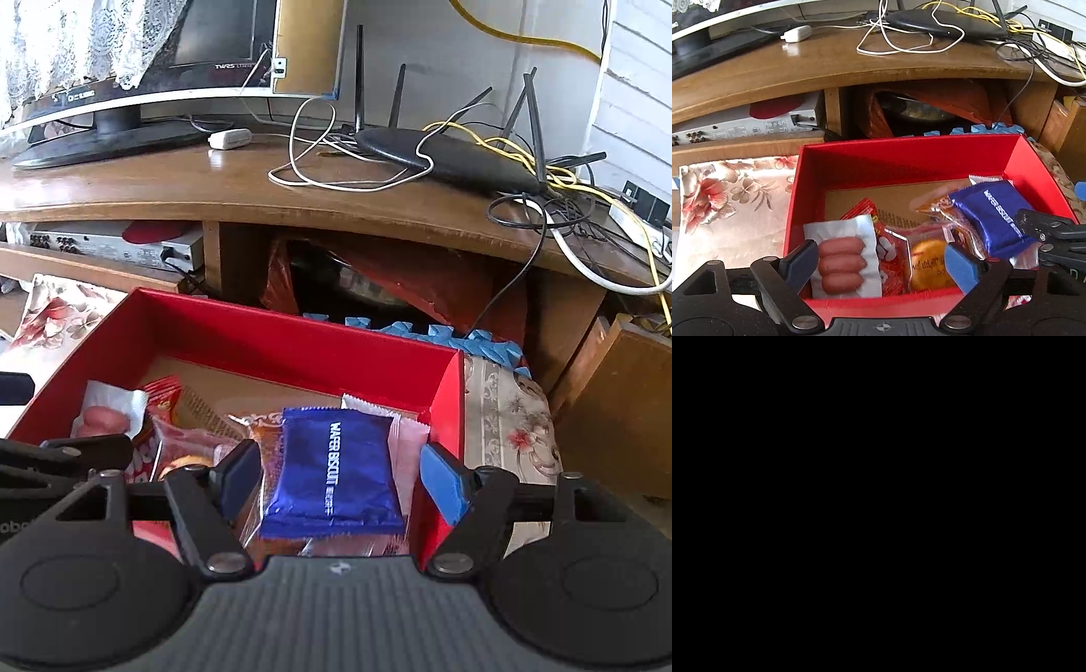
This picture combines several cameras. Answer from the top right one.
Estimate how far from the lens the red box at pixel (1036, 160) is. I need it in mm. 275 millimetres
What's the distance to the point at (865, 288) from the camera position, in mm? 210 millimetres
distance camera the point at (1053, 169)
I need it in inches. 13.8 inches
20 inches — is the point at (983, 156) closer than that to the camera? yep
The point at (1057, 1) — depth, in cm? 51.0 centimetres
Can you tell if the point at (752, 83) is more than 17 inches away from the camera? nope
